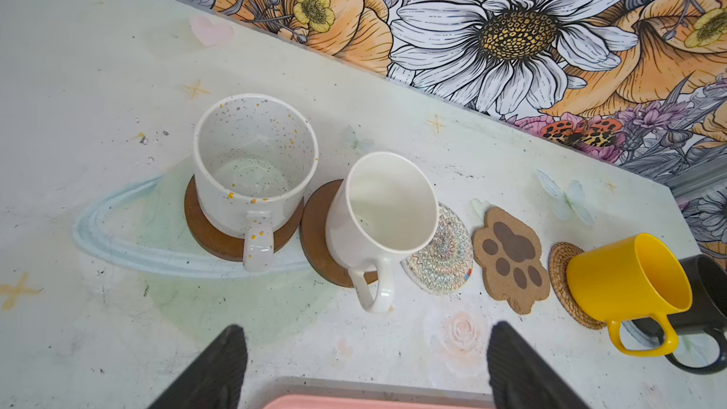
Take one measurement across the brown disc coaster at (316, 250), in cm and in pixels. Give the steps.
True size ≈ 9.1 cm
Edge pixels: (319, 187), (328, 281)
Size in pixels = √((328 - 319)² + (281 - 187)²) = 94 px
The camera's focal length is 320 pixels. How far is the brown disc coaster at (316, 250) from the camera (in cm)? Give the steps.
Distance from the camera = focal length × true size / size in pixels = 320 × 9.1 / 94 = 31.0 cm
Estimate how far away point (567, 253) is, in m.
0.458
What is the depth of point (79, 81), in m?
0.317
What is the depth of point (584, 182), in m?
0.570
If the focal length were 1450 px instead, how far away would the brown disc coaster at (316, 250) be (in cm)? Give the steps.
Distance from the camera = focal length × true size / size in pixels = 1450 × 9.1 / 94 = 140.4 cm
